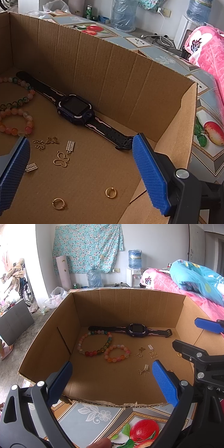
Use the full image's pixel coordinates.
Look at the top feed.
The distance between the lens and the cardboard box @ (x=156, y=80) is 8.8 inches.
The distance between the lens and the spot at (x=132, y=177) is 9.2 inches.
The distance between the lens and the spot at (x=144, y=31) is 81.9 inches.
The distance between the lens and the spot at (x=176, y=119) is 8.7 inches.
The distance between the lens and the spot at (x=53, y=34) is 9.7 inches.
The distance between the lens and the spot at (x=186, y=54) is 37.4 inches.
